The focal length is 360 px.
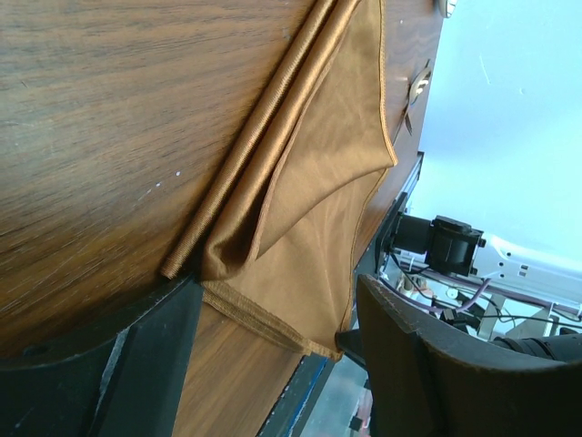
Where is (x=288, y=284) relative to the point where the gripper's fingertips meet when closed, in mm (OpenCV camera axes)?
(3, 18, 93)

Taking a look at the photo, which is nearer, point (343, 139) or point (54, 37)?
point (54, 37)

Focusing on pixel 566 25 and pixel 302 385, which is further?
pixel 566 25

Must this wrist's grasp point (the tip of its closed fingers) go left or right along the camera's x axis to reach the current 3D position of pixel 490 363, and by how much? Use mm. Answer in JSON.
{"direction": "right", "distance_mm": 41}

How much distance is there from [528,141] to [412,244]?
371 millimetres

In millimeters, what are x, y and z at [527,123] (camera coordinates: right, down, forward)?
(473, -200, 717)

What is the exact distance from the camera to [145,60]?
0.107m

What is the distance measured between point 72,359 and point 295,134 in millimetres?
143

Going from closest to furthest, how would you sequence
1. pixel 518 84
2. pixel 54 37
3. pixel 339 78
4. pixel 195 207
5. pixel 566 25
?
pixel 54 37, pixel 195 207, pixel 339 78, pixel 566 25, pixel 518 84

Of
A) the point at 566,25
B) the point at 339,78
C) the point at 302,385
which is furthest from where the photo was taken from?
the point at 566,25

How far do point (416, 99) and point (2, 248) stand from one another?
55.1 centimetres

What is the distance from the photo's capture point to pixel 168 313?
0.110 meters

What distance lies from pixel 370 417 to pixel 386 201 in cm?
62.4

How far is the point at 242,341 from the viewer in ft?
0.703

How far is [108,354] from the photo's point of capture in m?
0.075

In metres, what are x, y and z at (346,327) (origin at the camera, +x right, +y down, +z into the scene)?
(0.047, 0.102, 0.340)

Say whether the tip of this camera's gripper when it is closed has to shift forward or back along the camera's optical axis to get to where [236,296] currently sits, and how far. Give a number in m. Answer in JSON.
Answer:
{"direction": "forward", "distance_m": 0.037}

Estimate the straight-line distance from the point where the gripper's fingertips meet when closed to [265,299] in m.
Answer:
0.075

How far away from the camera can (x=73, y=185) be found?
0.096 meters

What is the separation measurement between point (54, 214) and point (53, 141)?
1.9 centimetres

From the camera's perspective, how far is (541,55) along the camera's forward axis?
2.152 feet

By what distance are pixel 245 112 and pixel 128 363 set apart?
11.4cm

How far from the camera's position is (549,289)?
0.504 metres

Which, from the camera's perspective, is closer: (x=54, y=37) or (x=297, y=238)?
(x=54, y=37)

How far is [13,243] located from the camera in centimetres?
8.6

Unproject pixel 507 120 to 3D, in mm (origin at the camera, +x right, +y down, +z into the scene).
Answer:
(440, -210, 731)

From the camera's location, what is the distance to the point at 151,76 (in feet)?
0.362
